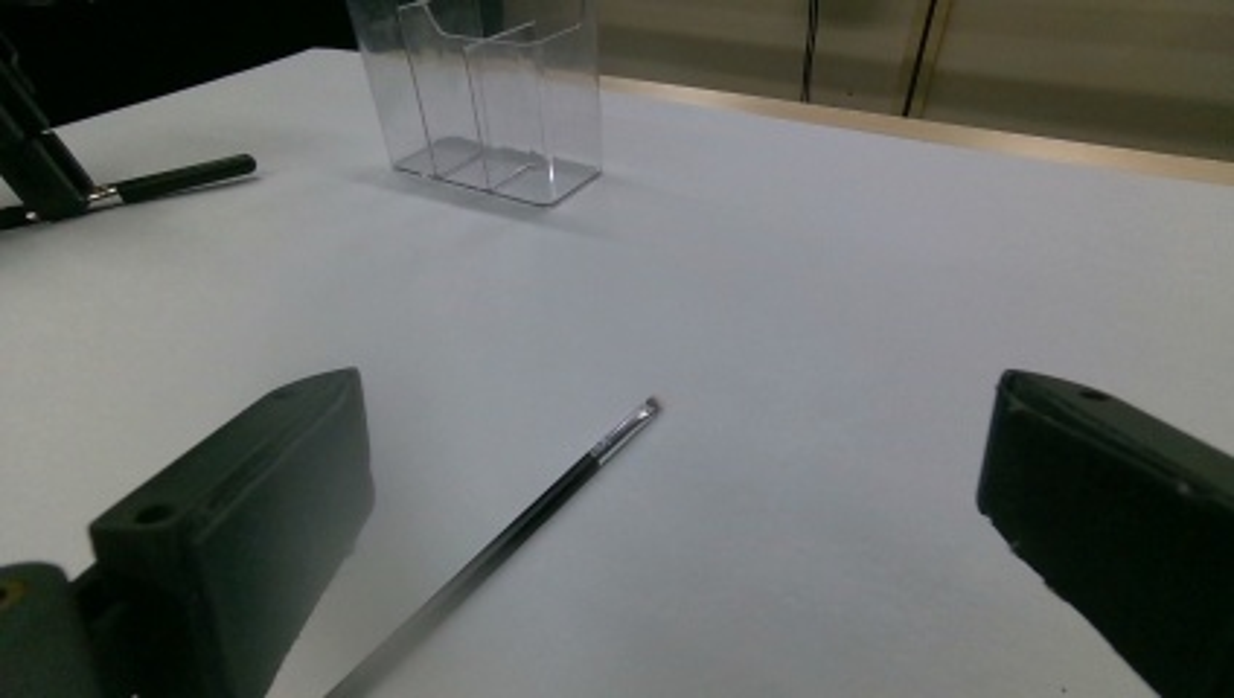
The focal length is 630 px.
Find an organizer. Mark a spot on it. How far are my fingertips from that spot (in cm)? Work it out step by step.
Where the fingertips would meet: pixel (665, 384), depth ≈ 11.2 cm
Organizer: pixel (478, 65), depth ≈ 31.3 cm
Forward = object depth - fingertip depth = 31.3 - 11.2 = 20.1 cm
Right of the fingertips ≈ -7.7 cm
Down from the fingertips ≈ -14.7 cm
Total distance = √(forward² + right² + down²) = √(20.1² + (-7.7)² + (-14.7)²) = 26.1 cm
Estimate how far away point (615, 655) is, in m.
0.156
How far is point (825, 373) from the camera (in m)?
0.235
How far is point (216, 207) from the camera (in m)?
0.364
